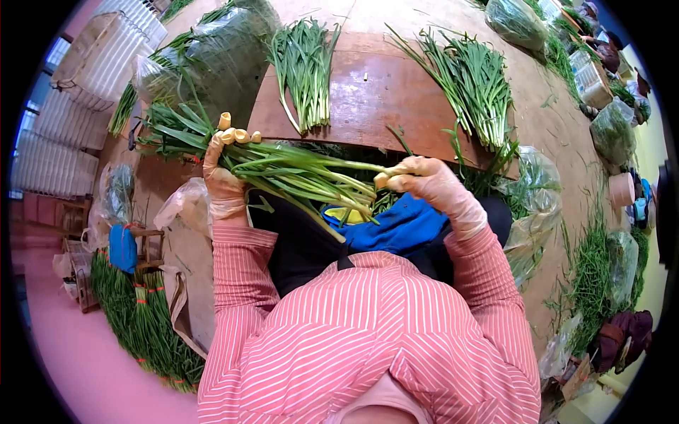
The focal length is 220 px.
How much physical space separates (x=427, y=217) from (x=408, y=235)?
66 millimetres

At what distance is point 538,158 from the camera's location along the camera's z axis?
54.9 centimetres

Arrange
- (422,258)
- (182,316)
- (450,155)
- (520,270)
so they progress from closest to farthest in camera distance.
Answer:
(422,258)
(450,155)
(520,270)
(182,316)

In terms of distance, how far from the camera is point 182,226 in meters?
0.903

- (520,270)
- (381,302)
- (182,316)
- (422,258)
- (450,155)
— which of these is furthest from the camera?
(182,316)

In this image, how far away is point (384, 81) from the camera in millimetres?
500

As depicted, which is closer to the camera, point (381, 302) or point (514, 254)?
point (381, 302)

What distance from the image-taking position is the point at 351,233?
56.2 cm

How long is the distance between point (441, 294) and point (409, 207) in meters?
0.329

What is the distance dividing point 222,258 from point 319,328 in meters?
0.196

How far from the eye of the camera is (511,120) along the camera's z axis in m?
0.454

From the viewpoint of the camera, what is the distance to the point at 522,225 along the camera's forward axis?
1.828 feet

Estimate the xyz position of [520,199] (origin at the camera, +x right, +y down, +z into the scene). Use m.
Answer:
(0.646, -0.056, 0.590)

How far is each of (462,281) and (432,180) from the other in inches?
7.23

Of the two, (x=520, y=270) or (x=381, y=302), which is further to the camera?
(x=520, y=270)

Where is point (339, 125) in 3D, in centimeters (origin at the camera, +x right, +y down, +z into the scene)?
(-0.7, -22.2, 50.5)

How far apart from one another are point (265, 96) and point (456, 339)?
0.662 metres

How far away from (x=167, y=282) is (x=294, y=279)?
0.983 m

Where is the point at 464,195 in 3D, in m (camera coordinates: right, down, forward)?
(0.173, -0.028, 0.273)

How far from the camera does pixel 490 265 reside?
266 mm

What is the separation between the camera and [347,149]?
0.678m

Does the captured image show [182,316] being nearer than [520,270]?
No

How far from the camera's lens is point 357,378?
14.4cm
